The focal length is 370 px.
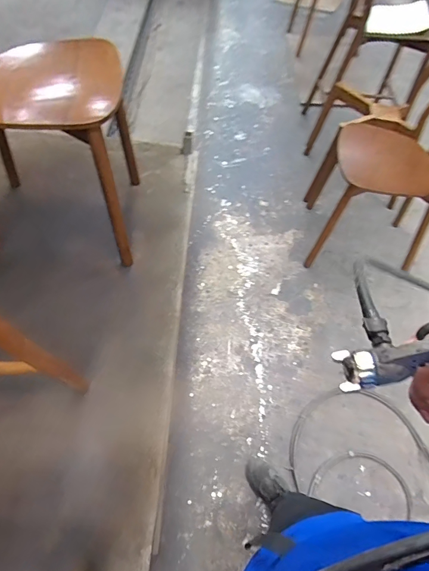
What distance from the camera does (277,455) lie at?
1.362 m

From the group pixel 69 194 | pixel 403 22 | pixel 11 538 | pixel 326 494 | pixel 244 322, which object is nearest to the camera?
pixel 11 538

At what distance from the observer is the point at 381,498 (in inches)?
51.29

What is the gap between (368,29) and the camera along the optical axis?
2.344 metres

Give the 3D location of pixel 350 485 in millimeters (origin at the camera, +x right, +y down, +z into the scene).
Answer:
(504, 767, 1323)

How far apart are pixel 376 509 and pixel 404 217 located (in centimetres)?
173.5

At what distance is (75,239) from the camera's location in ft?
4.793

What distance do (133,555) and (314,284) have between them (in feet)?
4.858

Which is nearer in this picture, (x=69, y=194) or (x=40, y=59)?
(x=40, y=59)

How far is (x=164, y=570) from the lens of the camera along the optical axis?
1.141m

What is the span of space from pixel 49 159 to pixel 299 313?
51.04 inches

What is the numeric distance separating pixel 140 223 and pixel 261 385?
827mm

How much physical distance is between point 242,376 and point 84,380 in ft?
2.524

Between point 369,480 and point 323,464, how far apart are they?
17.8 centimetres

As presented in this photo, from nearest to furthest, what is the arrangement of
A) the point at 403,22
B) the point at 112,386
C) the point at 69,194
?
the point at 112,386
the point at 69,194
the point at 403,22

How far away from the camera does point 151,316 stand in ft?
3.864

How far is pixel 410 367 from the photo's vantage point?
26.8 cm

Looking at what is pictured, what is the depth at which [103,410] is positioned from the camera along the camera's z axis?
0.972m

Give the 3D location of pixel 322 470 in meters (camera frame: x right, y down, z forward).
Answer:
(0.407, 0.722, 1.348)

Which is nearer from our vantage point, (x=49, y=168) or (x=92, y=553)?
(x=92, y=553)

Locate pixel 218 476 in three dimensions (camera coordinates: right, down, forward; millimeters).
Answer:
(12, 732, 1292)

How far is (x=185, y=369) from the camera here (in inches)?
60.59

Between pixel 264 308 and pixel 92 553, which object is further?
pixel 264 308
